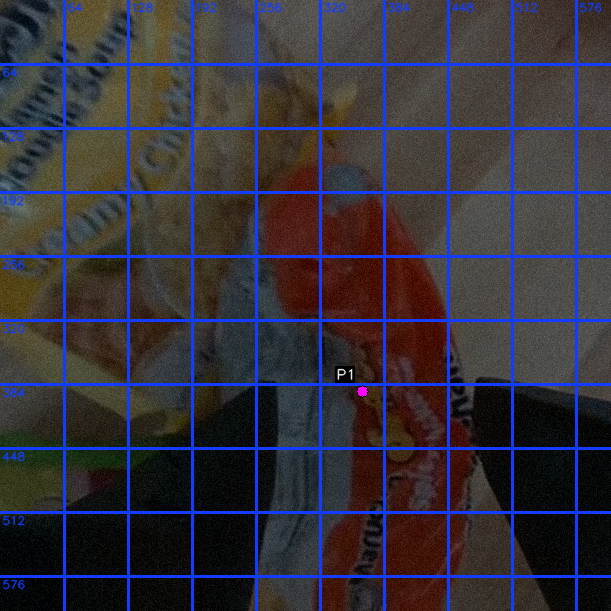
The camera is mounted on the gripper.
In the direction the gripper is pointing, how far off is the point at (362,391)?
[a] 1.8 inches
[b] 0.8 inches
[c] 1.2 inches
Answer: [b]
